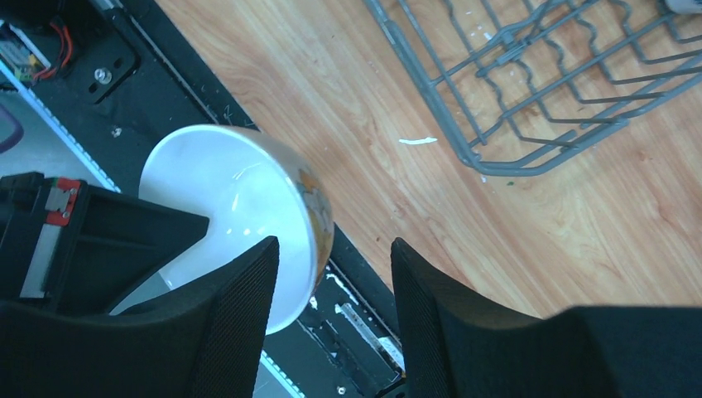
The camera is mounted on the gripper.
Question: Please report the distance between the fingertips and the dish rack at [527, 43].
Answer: 25.6 cm

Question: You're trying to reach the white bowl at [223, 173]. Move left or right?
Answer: Left

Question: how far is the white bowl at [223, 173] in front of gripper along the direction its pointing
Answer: 6.8 cm

